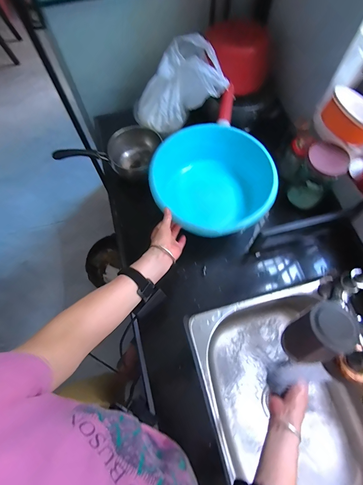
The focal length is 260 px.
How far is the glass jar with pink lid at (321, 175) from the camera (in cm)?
67.6
